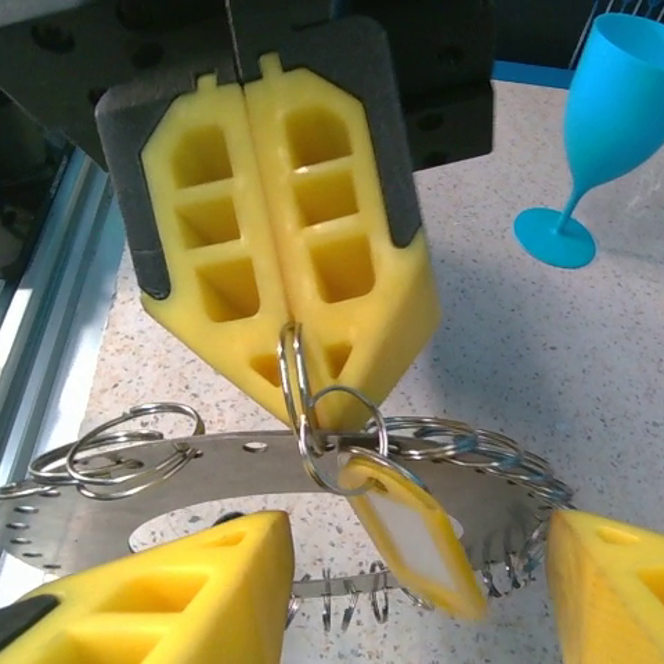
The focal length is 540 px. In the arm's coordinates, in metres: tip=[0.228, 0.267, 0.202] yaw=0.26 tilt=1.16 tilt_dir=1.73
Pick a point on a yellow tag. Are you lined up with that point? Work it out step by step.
Yellow tag: pixel (407, 524)
Going straight down, the gripper lands at: (416, 543)
Error right in the image: about -0.001 m
Error up in the image: about 0.004 m
Image right, in the arm's axes = (cos(yaw), sin(yaw)) = (cos(0.26), sin(0.26)) = (0.966, 0.257)
Image up, in the arm's axes = (-sin(yaw), cos(yaw)) = (-0.257, 0.966)
Move = error right * image right + error up * image up = -0.001 * (0.966, 0.257) + 0.004 * (-0.257, 0.966) = (-0.002, 0.004) m
Target = tip + move = (0.228, 0.267) + (-0.002, 0.004) = (0.226, 0.271) m
Distance to move = sqrt((-0.002)^2 + 0.004^2) = 0.004 m
Lined up (within 0.02 m)? 0.004 < 0.02, so yes
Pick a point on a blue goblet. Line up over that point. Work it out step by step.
Blue goblet: pixel (641, 75)
Going straight down, the gripper lands at: (416, 543)
Error right in the image: about 0.144 m
Error up in the image: about 0.291 m
Image right, in the arm's axes = (cos(yaw), sin(yaw)) = (cos(0.26), sin(0.26)) = (0.966, 0.257)
Image up, in the arm's axes = (-sin(yaw), cos(yaw)) = (-0.257, 0.966)
Move = error right * image right + error up * image up = 0.144 * (0.966, 0.257) + 0.291 * (-0.257, 0.966) = (0.064, 0.318) m
Target = tip + move = (0.228, 0.267) + (0.064, 0.318) = (0.292, 0.585) m
Distance to move = sqrt(0.064^2 + 0.318^2) = 0.324 m
Lined up before the move (within 0.02 m)? 0.324 >= 0.02, so no
